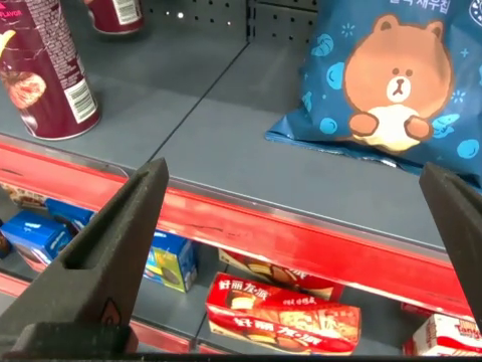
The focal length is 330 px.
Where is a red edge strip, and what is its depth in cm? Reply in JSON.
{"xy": [338, 256], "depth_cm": 26.6}
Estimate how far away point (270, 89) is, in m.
0.394
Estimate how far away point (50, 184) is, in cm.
31.0
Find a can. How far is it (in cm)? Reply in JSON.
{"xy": [19, 29], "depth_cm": 23.9}
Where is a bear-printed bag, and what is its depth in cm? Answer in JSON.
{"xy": [412, 66], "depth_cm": 25.3}
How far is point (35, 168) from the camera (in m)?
0.306
